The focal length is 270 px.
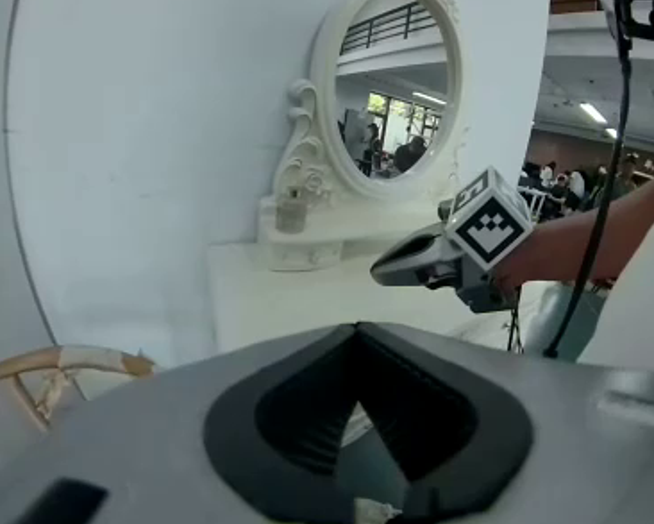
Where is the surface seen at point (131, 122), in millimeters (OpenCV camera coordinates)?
(-472, -303, 505)

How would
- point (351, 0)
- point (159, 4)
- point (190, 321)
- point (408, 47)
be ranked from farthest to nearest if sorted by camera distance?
point (190, 321) → point (408, 47) → point (351, 0) → point (159, 4)

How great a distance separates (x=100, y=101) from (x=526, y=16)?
5.468ft

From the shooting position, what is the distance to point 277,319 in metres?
0.540

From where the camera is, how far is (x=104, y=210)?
584 millimetres

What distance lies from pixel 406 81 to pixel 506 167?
0.760 m

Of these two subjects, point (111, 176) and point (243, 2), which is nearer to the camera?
point (243, 2)

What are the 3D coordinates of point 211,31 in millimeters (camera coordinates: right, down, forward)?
(-284, -517, 456)

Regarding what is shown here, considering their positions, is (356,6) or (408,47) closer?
(356,6)

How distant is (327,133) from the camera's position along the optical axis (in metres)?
0.633

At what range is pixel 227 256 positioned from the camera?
27.64 inches

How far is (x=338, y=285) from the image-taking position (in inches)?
26.76

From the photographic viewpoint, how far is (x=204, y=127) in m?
0.577

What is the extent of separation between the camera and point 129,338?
800 mm

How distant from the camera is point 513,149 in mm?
1072

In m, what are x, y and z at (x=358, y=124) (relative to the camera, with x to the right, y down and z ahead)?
(0.090, -0.401, 0.714)

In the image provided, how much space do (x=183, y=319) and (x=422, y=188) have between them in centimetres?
92.7

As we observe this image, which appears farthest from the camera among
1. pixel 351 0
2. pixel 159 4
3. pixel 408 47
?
pixel 408 47

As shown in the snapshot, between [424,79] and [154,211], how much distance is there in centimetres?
92.1

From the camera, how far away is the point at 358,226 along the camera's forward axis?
74.9cm

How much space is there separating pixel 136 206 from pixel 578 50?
3591mm

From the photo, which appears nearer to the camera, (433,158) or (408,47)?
(408,47)

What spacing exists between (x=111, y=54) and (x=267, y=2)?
1.286 ft
